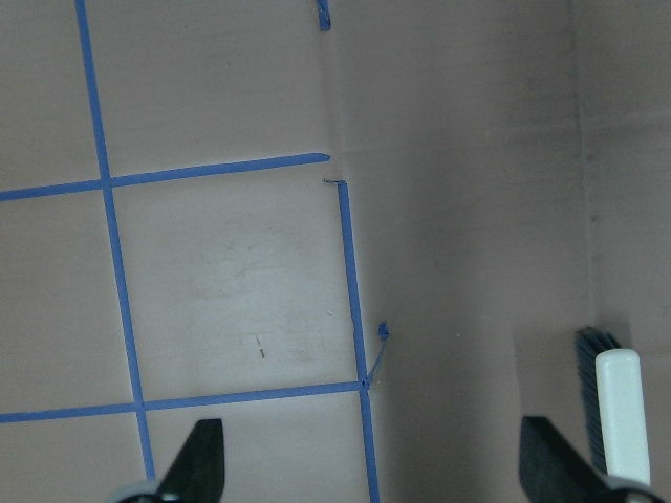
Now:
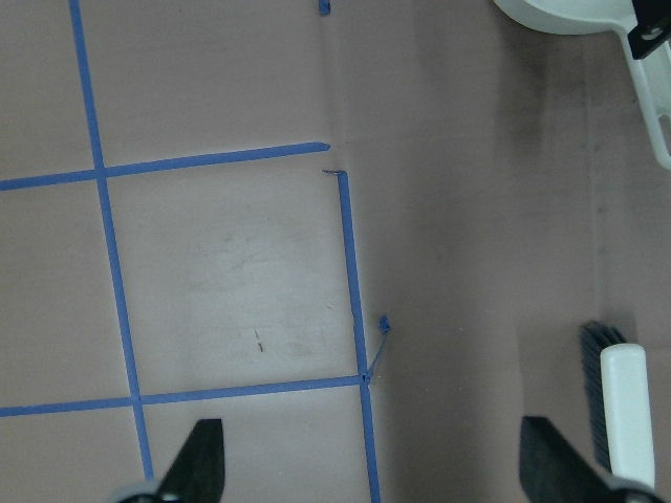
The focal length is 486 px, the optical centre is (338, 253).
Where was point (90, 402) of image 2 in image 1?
[94, 408]
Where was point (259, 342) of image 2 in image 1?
[260, 348]
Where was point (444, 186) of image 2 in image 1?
[441, 195]
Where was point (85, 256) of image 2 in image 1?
[90, 264]
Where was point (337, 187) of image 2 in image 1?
[337, 196]
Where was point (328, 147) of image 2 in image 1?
[328, 157]
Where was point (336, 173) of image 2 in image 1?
[336, 183]
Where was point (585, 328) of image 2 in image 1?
[580, 334]
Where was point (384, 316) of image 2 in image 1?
[383, 323]
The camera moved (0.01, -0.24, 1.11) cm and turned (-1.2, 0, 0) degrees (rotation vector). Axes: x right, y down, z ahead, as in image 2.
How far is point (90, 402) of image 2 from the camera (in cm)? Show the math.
Same point in image 1: (94, 408)
Lens distortion: small
Without the rotation = (94, 408) rotated by (1.2, 0, 0) degrees = (96, 397)
Parallax in x = 96 - 90 = 6 px, too small to triangulate
Depth ≈ 51.6 cm
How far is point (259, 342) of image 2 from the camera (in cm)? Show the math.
Same point in image 1: (260, 348)
Lens distortion: small
Without the rotation = (260, 348) rotated by (1.2, 0, 0) degrees = (260, 337)
Parallax in y = 337 - 342 = -5 px, too small to triangulate
Depth ≈ 50.2 cm
